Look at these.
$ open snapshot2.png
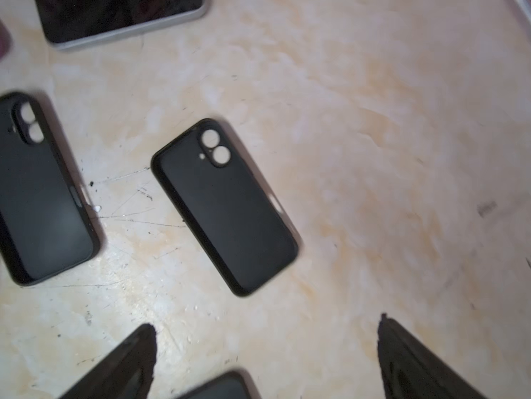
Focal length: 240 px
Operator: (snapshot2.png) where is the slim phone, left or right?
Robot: left
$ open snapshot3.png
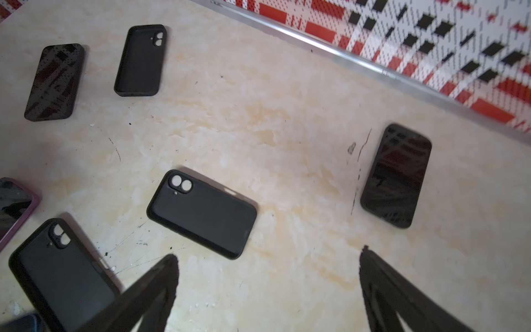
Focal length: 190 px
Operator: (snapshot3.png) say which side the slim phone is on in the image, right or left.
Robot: right
